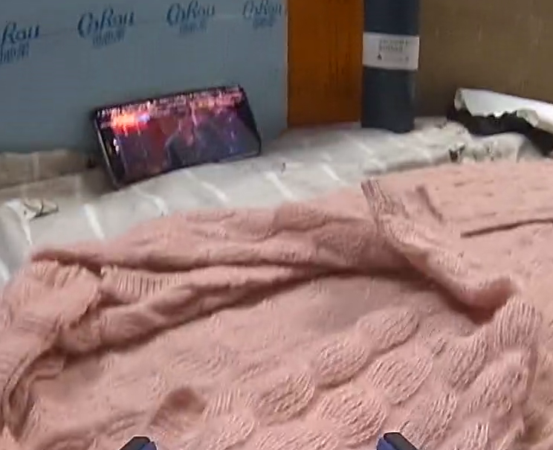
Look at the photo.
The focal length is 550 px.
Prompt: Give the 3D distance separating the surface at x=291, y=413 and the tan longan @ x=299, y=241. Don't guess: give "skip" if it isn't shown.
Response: skip

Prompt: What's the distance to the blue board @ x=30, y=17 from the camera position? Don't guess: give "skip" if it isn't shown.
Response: 38.3 centimetres from the camera.

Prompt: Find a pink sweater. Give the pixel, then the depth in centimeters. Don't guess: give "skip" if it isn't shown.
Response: x=343, y=337, 20.3 centimetres

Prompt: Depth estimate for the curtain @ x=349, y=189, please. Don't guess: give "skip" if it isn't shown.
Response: skip

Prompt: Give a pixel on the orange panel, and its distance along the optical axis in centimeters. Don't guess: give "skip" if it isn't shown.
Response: x=328, y=24, 61.8 centimetres

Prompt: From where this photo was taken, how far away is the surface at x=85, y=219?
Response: I'd say 35.1 centimetres.

